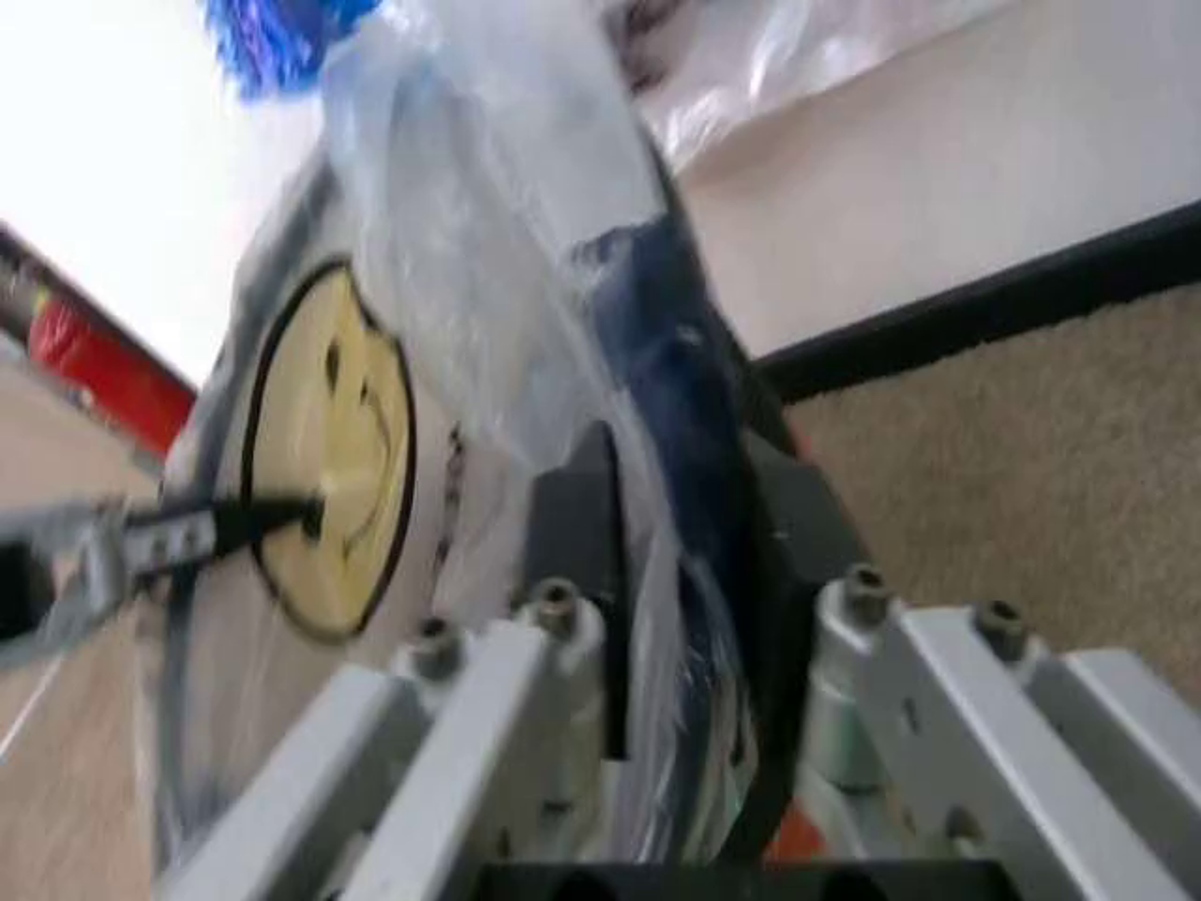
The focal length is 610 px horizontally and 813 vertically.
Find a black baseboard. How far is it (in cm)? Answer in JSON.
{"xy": [1145, 258], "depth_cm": 40.4}
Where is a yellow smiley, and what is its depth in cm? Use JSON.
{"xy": [331, 436], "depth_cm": 24.2}
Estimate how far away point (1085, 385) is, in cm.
42.2
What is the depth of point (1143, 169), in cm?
37.1
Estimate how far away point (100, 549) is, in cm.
20.0
